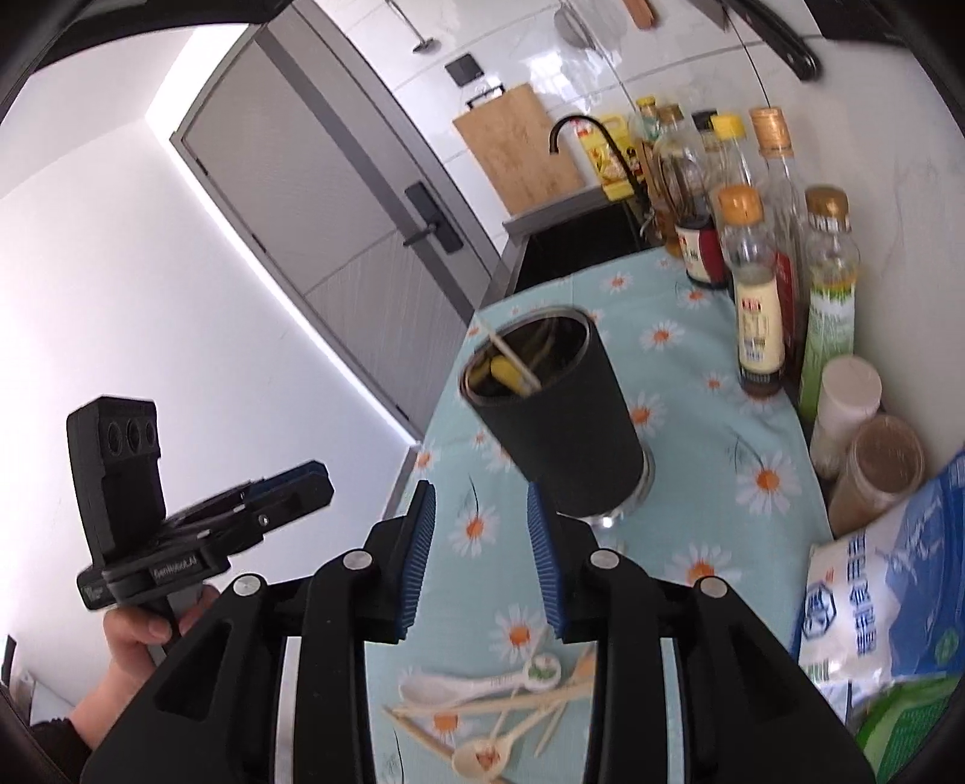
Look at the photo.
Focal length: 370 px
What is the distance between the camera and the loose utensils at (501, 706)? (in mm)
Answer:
201 mm
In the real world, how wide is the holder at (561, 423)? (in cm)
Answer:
9.4 cm
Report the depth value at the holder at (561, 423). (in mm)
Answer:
229 mm
